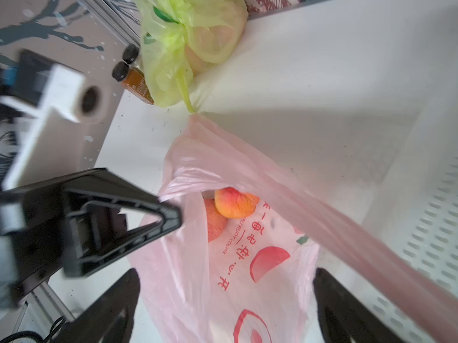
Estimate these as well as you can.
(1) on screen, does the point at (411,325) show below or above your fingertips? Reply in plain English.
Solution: In the 2D image, the point at (411,325) is below the fingertips.
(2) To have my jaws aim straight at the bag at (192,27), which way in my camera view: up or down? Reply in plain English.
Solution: Up, in the camera frame.
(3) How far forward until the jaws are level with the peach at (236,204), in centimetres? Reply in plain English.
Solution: That'd be 16.5 cm.
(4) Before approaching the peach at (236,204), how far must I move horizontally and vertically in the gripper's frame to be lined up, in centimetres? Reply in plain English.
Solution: You'd move 1.5 cm to the right and 8.1 cm down.
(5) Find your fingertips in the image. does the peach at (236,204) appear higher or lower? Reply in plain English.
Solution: The peach at (236,204) is higher in the image.
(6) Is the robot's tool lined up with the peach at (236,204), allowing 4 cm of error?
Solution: No
